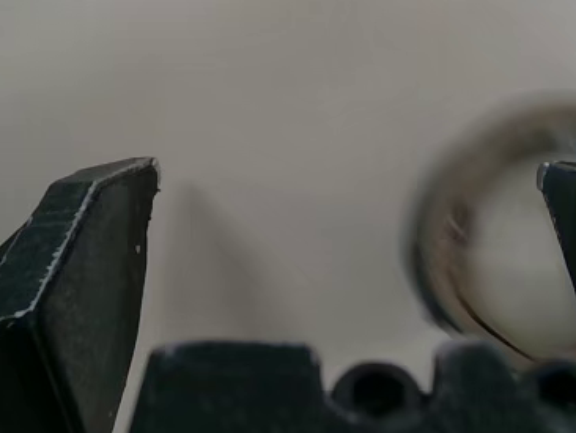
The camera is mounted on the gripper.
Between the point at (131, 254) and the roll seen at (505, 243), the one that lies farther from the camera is the roll seen at (505, 243).
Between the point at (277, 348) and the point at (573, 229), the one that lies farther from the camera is the point at (573, 229).
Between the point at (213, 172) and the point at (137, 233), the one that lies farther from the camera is the point at (213, 172).
